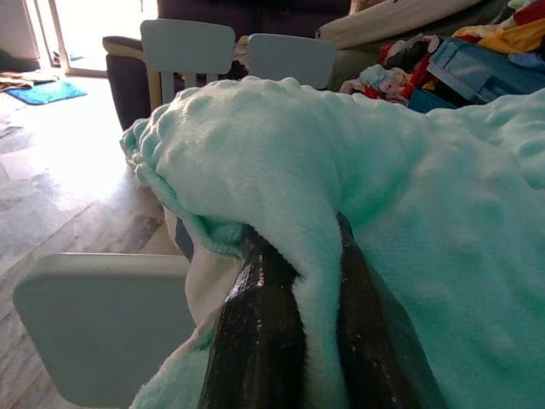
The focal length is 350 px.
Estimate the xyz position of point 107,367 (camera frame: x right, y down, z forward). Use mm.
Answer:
(-159, 153, 328)

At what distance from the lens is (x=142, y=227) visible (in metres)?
1.256

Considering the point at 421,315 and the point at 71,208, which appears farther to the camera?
the point at 71,208

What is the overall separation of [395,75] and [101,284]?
3.830ft

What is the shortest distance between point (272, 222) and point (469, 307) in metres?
0.061

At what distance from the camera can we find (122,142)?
16.3 cm

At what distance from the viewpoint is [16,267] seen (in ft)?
3.406

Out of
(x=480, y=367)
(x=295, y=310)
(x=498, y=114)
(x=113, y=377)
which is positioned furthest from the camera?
(x=113, y=377)

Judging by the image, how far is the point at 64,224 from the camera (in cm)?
121.4

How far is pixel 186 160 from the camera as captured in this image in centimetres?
9.7

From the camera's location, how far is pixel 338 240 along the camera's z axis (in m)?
0.069

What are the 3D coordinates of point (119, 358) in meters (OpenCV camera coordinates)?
(-0.145, 0.141, 0.322)

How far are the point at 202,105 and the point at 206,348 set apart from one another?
73 mm

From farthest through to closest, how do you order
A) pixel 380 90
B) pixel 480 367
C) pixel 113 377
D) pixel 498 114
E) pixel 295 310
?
pixel 380 90 > pixel 113 377 > pixel 498 114 > pixel 480 367 > pixel 295 310

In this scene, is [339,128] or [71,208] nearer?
[339,128]

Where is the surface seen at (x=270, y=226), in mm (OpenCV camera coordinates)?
(-1, 4, 69)

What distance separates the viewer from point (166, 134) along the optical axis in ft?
0.381

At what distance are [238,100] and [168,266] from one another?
0.212 meters

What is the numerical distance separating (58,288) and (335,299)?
11.45 inches

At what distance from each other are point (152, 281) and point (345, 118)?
0.224 m

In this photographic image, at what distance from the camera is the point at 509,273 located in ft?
0.316

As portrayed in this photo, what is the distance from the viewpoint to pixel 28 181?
1386 millimetres
